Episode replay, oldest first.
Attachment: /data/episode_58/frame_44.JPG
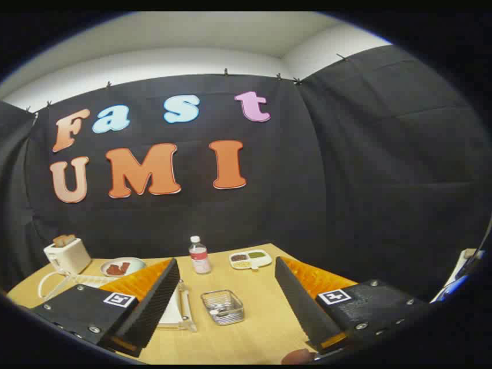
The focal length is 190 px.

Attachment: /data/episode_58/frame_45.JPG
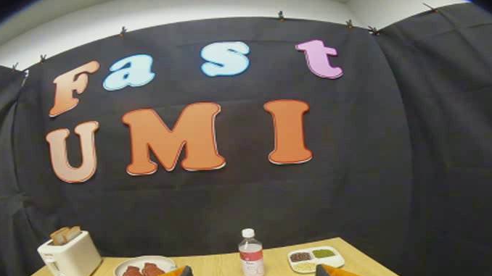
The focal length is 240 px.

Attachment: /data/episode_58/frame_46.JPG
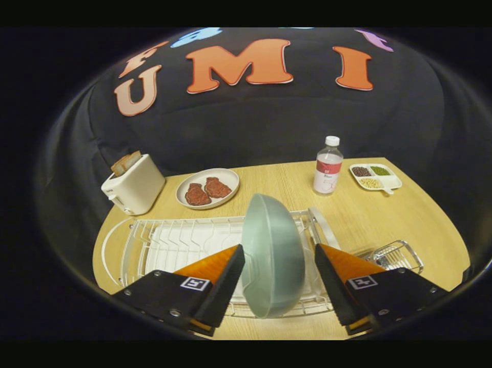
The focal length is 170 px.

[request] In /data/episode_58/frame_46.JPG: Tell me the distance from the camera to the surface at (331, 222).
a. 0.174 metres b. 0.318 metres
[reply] b.
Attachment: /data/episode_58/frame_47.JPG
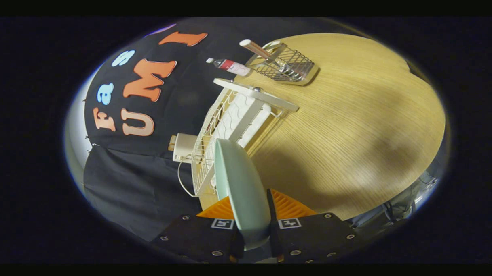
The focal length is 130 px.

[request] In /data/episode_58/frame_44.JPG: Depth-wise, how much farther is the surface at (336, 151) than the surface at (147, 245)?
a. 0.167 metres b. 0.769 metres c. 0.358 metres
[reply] a.
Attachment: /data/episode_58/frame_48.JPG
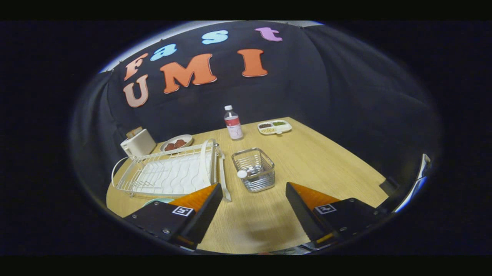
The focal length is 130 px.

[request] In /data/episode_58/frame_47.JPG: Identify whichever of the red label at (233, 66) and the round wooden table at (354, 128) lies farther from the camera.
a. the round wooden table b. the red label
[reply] b.
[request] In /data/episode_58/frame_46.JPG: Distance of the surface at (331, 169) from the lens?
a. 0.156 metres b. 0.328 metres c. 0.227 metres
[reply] b.
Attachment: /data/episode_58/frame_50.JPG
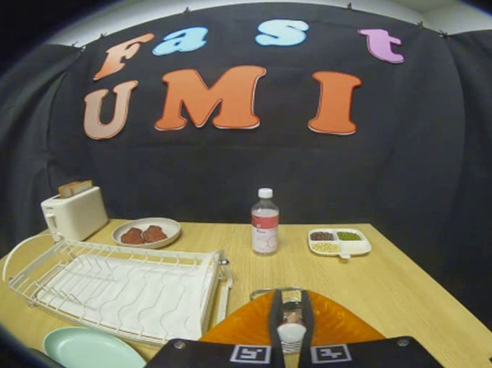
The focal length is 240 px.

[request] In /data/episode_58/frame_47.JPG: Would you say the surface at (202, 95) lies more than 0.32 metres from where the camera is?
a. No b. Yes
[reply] b.
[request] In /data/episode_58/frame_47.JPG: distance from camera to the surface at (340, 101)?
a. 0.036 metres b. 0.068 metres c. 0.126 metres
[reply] c.
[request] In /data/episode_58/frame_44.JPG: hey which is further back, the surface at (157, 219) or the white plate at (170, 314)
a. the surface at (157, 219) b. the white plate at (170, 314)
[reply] a.
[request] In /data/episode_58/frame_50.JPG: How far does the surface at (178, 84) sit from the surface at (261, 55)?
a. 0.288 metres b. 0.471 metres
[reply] a.
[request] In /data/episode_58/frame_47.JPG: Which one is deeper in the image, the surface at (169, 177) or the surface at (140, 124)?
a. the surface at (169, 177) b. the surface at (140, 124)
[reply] a.
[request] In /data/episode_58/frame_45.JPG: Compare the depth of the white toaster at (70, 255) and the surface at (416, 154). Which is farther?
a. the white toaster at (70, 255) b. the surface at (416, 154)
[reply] b.
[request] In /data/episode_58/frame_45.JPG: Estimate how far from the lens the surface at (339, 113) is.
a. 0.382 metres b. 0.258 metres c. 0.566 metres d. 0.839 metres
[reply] d.
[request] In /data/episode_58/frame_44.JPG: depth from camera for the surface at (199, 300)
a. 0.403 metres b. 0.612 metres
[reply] a.
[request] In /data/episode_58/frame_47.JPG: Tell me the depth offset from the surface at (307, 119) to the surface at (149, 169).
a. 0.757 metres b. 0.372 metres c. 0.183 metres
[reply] a.
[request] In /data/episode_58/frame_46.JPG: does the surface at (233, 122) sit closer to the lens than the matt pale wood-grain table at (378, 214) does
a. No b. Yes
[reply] a.
